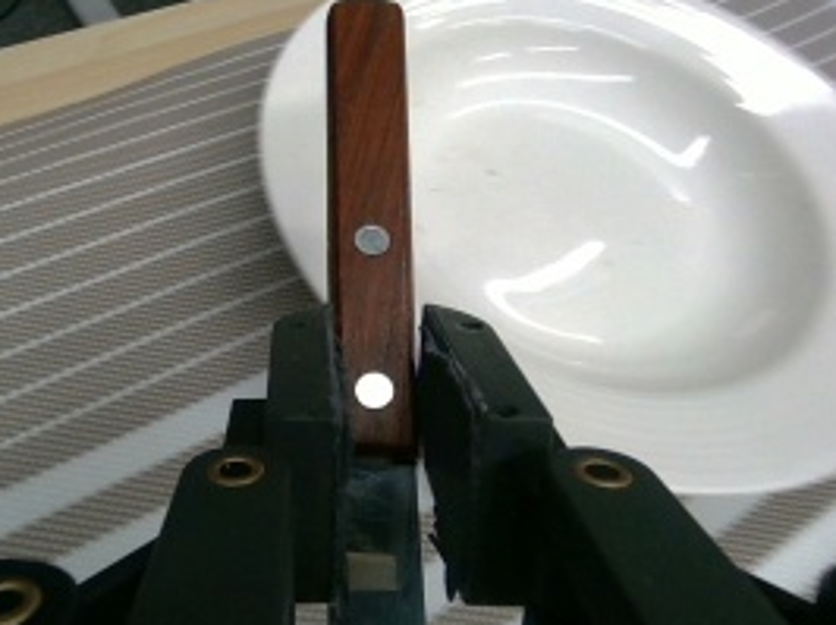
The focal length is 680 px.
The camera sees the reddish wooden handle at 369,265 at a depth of 4.0 in.
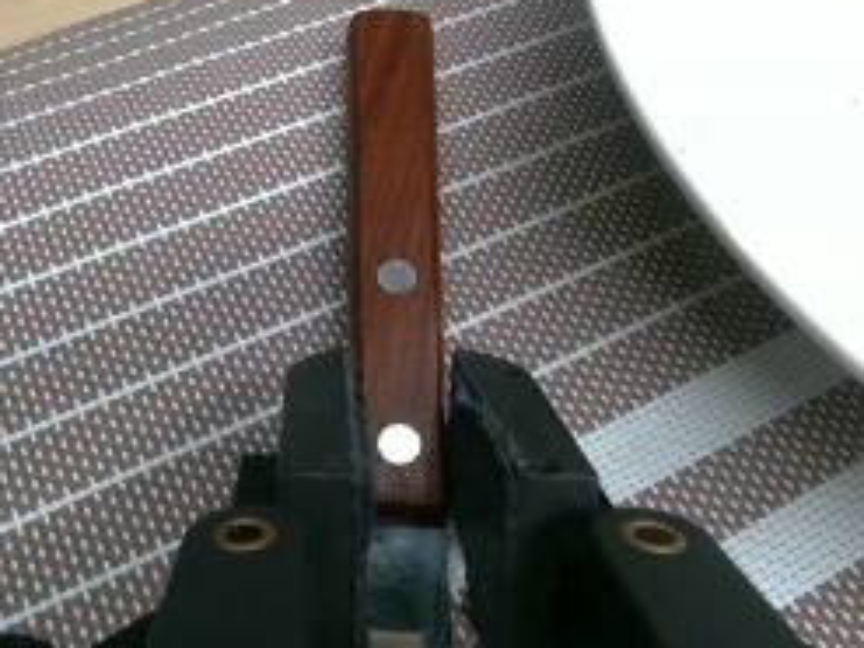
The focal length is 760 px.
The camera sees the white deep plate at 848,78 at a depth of 5.5 in.
